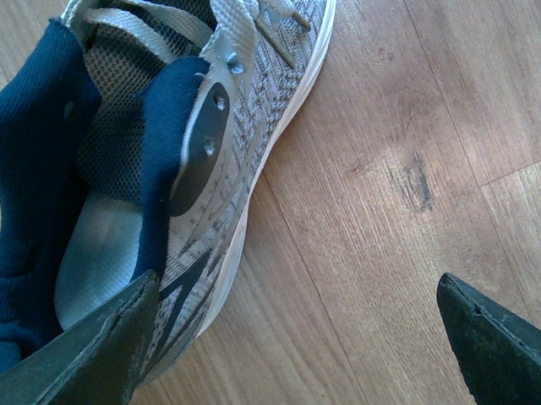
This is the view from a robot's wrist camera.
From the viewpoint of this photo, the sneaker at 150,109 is 8.8 cm away.
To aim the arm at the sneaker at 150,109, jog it 3.9 cm to the left and 4.8 cm up.
